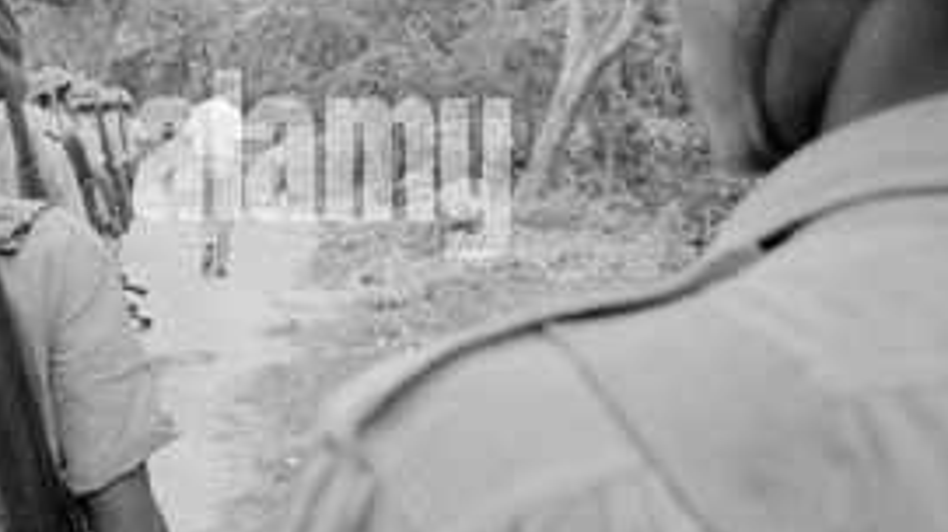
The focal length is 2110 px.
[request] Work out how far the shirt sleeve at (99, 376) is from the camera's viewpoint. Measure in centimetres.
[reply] I'd say 233.0 cm.
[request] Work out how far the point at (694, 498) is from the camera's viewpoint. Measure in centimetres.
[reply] I'd say 133.7 cm.
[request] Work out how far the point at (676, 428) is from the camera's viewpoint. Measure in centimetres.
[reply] I'd say 134.2 cm.
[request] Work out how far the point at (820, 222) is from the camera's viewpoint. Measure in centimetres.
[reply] I'd say 143.0 cm.
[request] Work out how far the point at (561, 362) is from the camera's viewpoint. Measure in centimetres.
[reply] I'd say 136.7 cm.
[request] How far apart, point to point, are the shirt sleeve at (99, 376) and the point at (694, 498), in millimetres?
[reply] Around 1104 mm, point to point.
